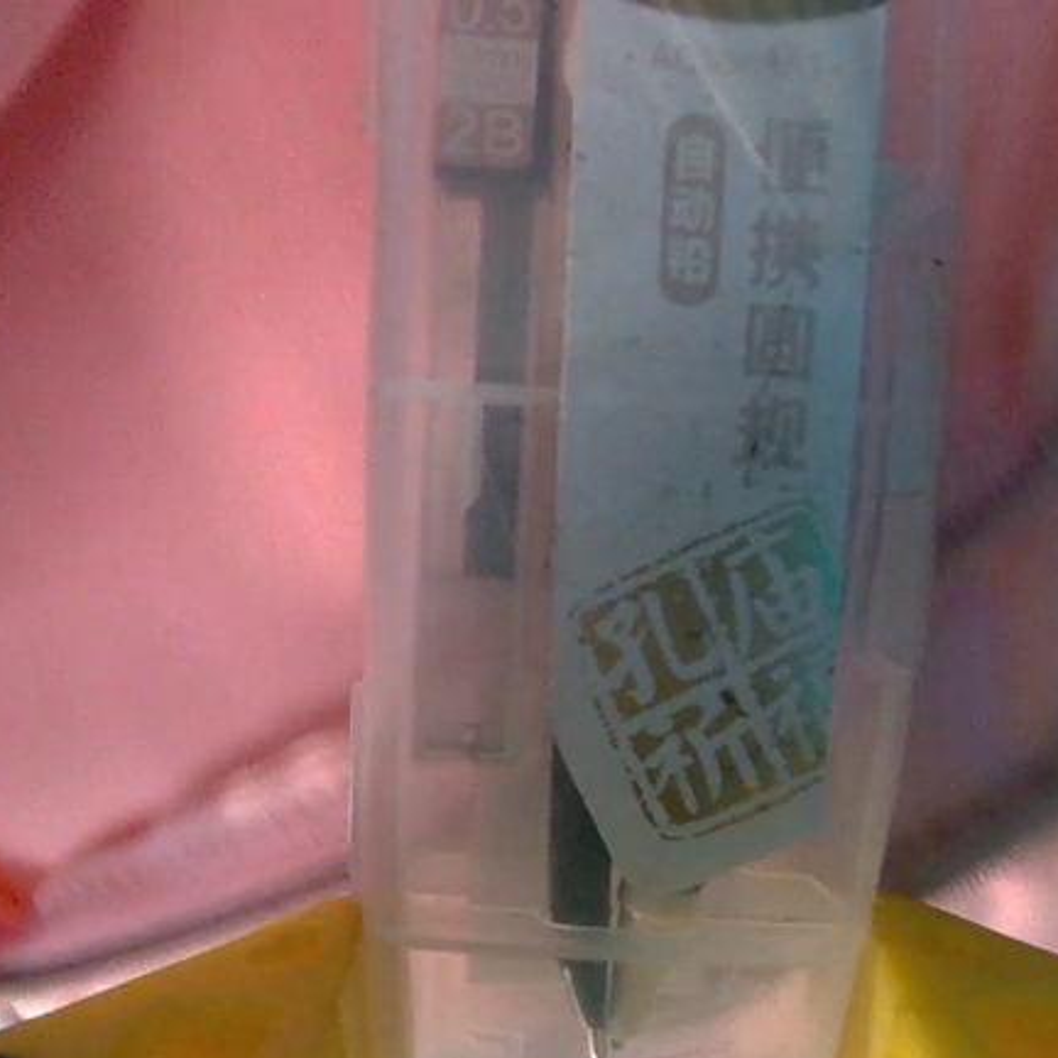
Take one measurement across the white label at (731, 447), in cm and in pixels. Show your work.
Physical size ≈ 2.4 cm
Endpoints: (559, 442), (853, 452)
Apparent size = √((853 − 559)² + (452 − 442)²) = 294 px
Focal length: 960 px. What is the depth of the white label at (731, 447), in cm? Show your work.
Depth = focal length × physical size / apparent size = 960 × 2.4 / 294 = 7.8 cm
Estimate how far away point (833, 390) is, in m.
0.08
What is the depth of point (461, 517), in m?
0.08
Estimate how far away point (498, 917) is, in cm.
8.5
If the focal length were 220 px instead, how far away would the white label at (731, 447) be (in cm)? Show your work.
Depth = focal length × physical size / apparent size = 220 × 2.4 / 294 = 1.8 cm
